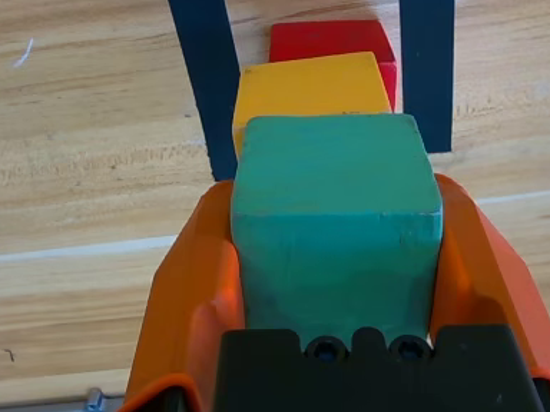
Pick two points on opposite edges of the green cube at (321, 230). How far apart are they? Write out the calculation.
Actual span ≈ 4.1 cm
Edges: (232, 233), (443, 227)
Span in pixels = √((443 − 232)² + (233 − 227)²) = 211 px
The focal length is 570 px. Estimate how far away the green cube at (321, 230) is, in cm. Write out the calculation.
Depth = focal length × actual span / span in pixels = 570 × 4.1 / 211 = 11.1 cm
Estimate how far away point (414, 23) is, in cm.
20.8
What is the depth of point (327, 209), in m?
0.11
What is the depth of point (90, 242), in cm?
26.4
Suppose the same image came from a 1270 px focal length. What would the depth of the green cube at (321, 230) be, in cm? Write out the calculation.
Depth = focal length × actual span / span in pixels = 1270 × 4.1 / 211 = 24.7 cm
